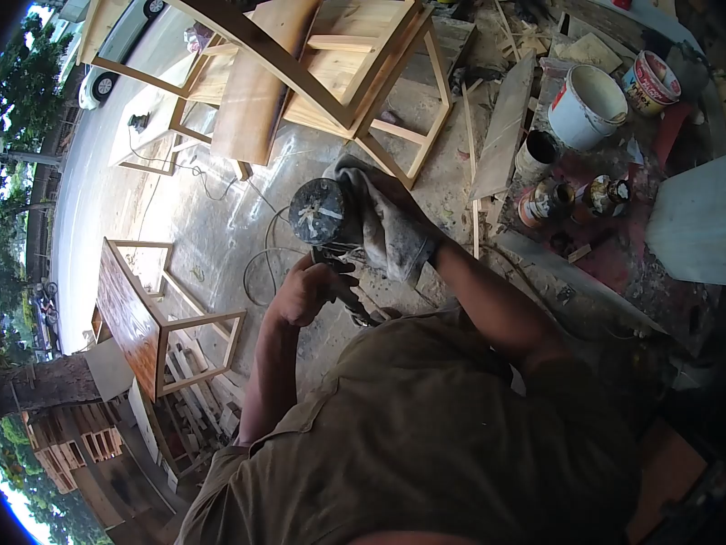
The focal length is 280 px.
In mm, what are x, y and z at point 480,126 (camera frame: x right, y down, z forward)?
(602, -752, 1206)

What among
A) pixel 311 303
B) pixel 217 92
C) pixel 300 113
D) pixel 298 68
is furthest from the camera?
pixel 217 92

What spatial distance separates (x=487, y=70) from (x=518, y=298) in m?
1.454

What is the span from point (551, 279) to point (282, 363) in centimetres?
141.2

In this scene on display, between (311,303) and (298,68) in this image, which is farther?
(298,68)

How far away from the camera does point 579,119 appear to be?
43.4cm

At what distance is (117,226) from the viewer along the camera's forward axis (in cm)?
257.6

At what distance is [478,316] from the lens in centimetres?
36.8

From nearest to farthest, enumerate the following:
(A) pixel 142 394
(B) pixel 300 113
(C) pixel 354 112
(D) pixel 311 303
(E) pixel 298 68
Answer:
1. (D) pixel 311 303
2. (E) pixel 298 68
3. (C) pixel 354 112
4. (B) pixel 300 113
5. (A) pixel 142 394

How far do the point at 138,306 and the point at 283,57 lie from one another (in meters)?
1.459

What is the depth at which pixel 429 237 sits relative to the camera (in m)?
0.330

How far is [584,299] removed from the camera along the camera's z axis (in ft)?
3.924

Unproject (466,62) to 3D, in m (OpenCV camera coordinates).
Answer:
(0.596, -1.223, 1.203)

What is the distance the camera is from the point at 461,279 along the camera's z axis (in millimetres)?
360

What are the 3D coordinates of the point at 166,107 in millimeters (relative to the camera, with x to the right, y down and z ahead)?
(-1159, -959, 1112)

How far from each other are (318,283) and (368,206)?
13.0cm

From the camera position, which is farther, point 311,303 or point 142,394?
point 142,394

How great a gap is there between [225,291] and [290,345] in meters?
1.663

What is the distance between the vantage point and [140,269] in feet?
7.439

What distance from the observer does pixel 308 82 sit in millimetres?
497

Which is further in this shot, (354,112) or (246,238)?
(246,238)

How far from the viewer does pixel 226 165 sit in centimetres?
182.8

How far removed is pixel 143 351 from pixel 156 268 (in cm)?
131.7
